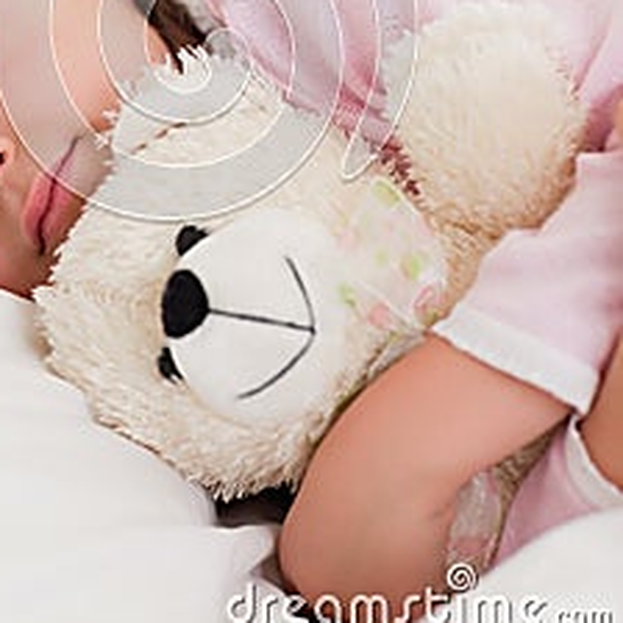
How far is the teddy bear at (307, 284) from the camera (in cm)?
118.2
